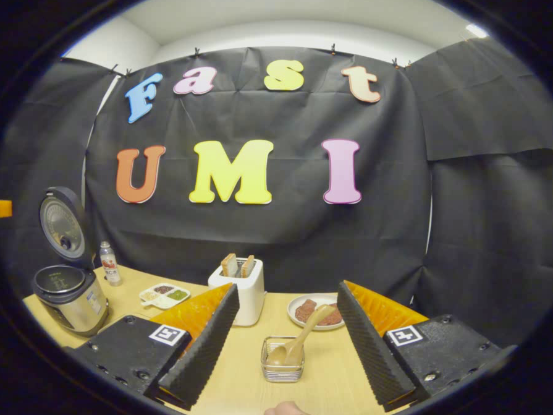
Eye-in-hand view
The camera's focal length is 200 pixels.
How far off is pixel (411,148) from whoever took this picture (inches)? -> 28.9 in
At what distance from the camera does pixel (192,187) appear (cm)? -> 79.2 cm
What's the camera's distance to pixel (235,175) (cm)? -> 79.3 cm
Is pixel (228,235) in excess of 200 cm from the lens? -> No
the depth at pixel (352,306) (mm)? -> 107 mm
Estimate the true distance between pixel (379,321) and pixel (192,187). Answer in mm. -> 839 mm
